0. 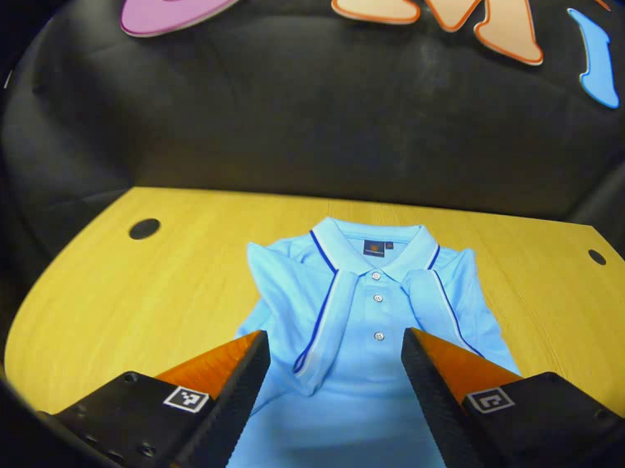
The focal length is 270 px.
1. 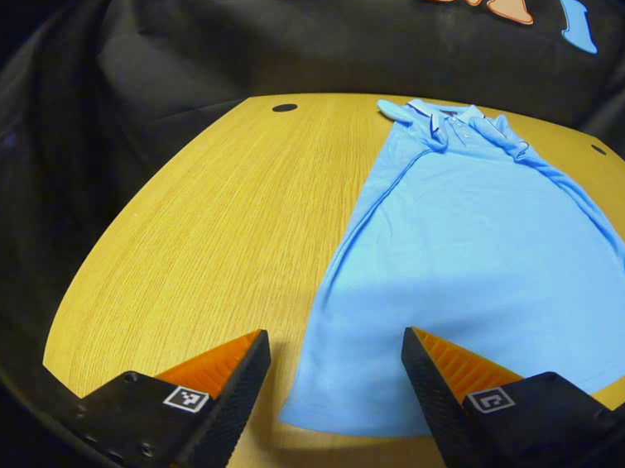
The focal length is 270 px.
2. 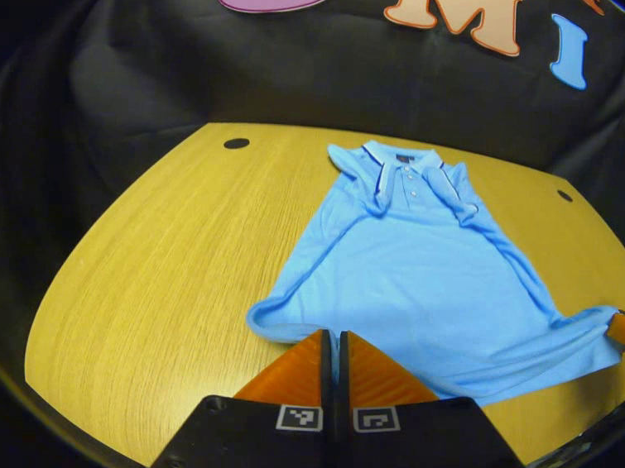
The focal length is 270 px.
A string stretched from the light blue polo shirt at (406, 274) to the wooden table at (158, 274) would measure 0.28 m.
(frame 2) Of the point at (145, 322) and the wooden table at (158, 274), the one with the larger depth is the wooden table at (158, 274).
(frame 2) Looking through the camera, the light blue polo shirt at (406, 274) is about 0.28 m away.
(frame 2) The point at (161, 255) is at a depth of 0.28 m.
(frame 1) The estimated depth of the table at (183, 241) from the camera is 0.24 m.
